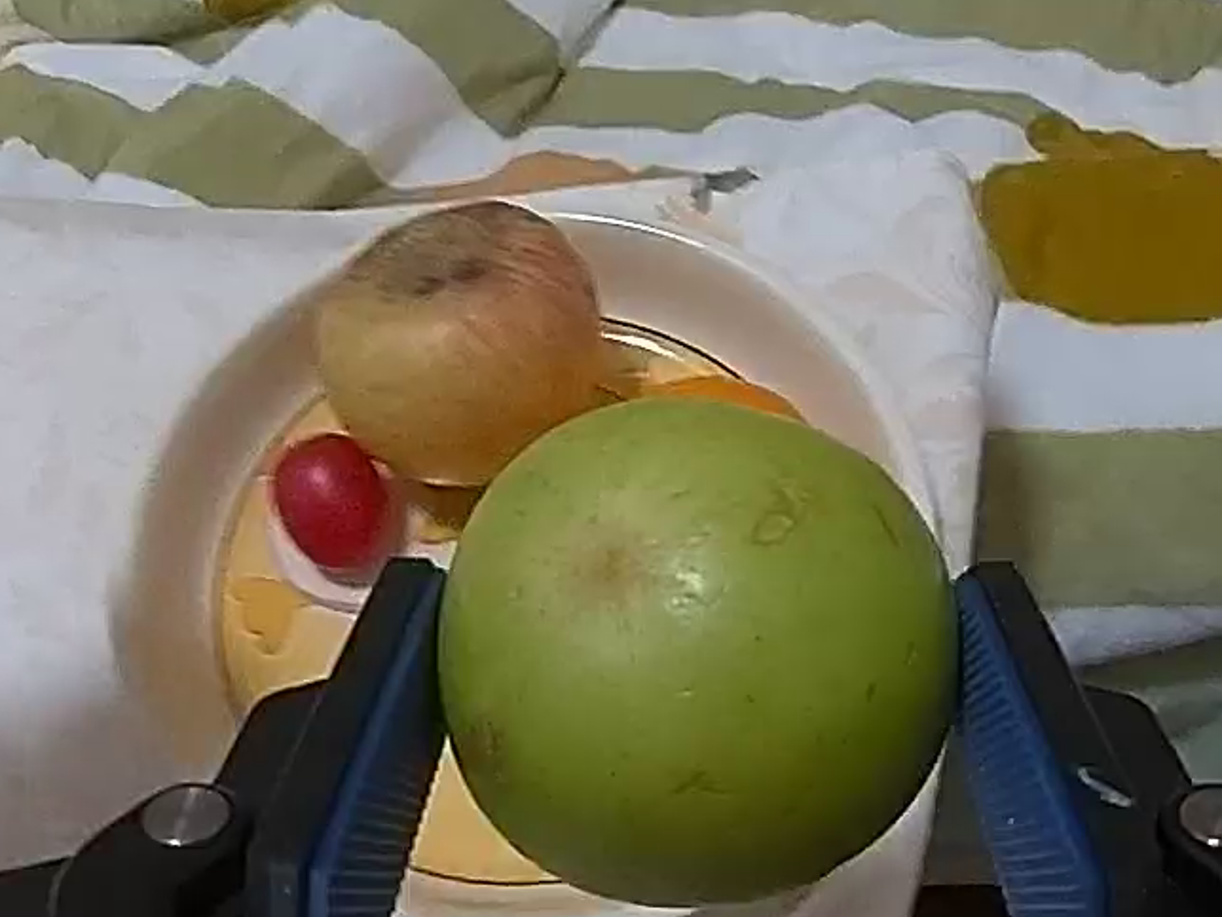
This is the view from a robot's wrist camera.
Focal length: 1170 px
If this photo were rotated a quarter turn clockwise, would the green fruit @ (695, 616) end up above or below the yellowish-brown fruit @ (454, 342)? below
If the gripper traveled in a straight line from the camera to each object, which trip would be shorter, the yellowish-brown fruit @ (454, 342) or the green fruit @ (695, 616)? the green fruit
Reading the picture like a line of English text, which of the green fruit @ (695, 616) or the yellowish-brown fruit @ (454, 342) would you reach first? the yellowish-brown fruit
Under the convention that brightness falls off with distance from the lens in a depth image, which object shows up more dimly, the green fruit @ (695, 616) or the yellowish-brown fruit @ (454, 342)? the yellowish-brown fruit
